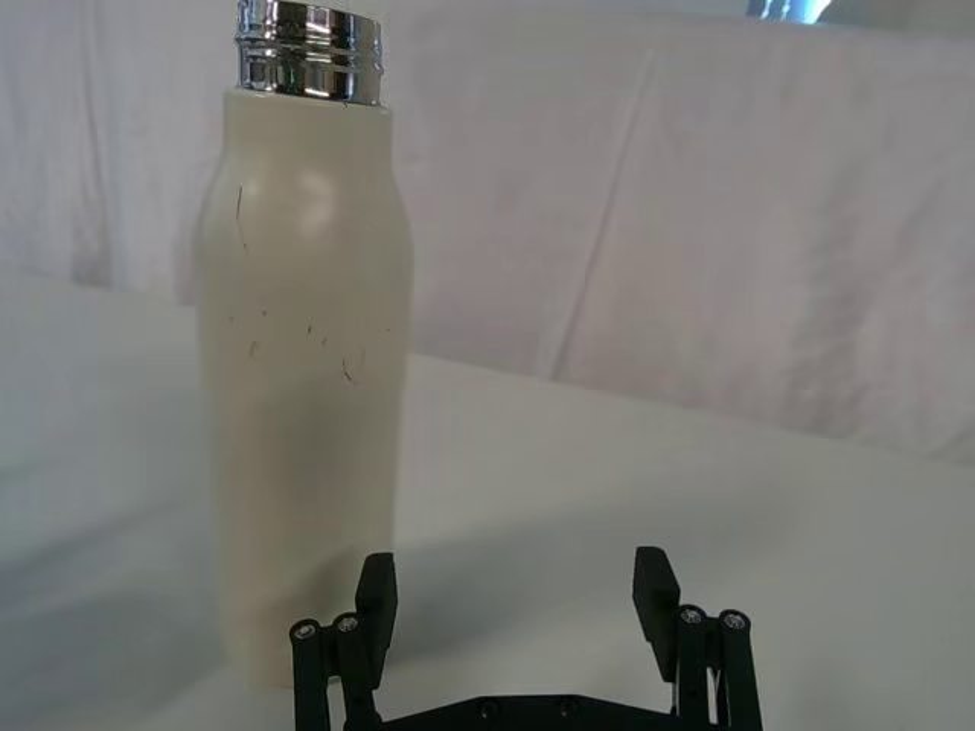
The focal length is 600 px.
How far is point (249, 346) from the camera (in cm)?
16.7
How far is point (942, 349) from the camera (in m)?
0.501
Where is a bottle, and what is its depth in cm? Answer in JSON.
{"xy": [302, 235], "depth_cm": 15.8}
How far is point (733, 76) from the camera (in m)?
0.466
